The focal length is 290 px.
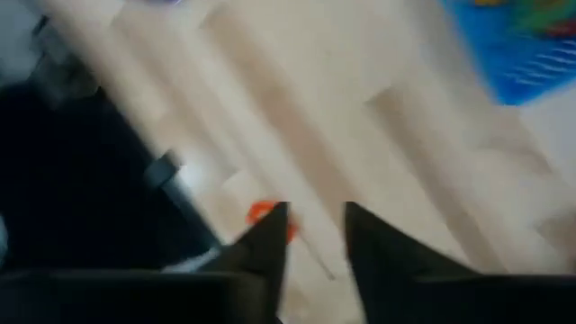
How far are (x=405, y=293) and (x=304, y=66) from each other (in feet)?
0.75

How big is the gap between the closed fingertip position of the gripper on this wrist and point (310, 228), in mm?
207

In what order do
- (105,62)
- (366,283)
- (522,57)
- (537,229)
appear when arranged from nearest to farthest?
(366,283) < (522,57) < (537,229) < (105,62)

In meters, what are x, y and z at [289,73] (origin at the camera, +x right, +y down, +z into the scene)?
(0.001, -0.082, 0.265)

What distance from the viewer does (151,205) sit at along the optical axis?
1.225 feet

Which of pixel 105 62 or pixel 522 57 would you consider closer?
pixel 522 57

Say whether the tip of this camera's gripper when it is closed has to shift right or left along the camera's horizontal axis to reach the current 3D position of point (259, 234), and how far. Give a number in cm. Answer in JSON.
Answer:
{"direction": "left", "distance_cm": 1.8}

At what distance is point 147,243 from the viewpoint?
384mm

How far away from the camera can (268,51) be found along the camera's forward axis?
0.27 m

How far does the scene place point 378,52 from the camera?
23.4cm

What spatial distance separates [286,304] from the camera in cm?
35.6

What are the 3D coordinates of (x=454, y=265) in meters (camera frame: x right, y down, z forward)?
(0.035, 0.021, 0.061)

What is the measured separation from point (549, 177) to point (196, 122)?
0.32 m

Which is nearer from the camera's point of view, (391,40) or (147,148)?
(391,40)

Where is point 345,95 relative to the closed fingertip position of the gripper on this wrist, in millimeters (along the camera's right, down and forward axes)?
(39, -77, 145)

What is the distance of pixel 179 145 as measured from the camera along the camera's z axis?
0.34m

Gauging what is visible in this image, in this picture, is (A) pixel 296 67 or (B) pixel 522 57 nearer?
(B) pixel 522 57

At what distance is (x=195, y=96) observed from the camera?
0.31 metres

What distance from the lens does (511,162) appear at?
0.23 meters

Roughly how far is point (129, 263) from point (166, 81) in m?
0.25

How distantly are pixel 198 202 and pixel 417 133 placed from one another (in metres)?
0.25

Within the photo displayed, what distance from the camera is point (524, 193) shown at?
0.23 meters

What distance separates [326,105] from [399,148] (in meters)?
0.07

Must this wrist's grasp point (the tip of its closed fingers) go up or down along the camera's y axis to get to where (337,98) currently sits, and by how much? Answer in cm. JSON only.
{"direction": "up", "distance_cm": 7.6}

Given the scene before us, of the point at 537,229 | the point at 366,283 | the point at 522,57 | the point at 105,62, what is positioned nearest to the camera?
the point at 366,283

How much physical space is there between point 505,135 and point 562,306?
0.23 metres

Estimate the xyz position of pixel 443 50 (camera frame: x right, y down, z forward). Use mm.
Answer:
(116, -85, 218)
